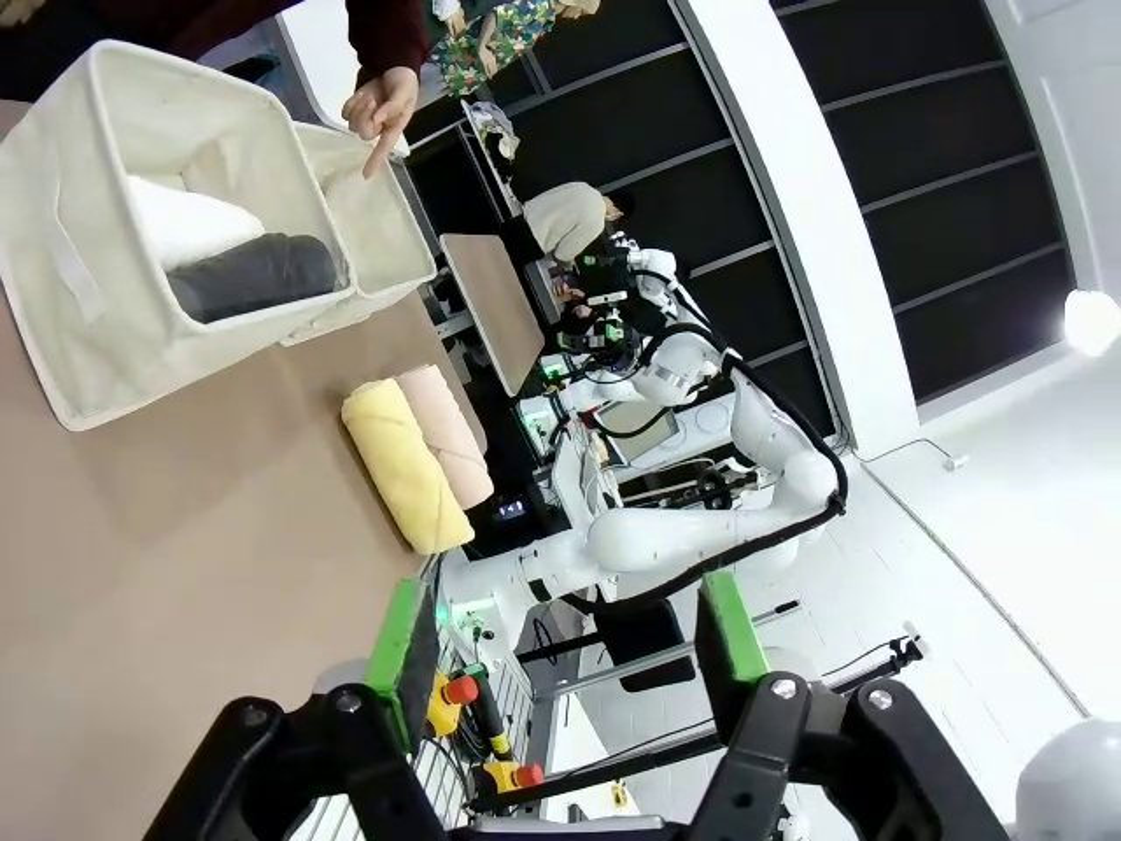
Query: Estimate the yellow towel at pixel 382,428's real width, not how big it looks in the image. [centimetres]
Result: 7.4 centimetres
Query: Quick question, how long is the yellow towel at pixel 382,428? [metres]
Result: 0.214 metres
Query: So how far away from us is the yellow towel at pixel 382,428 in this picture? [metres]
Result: 0.700 metres
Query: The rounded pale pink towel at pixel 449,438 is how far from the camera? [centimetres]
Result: 87.6 centimetres
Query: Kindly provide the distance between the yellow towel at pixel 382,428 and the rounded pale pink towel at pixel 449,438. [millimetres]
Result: 182 millimetres
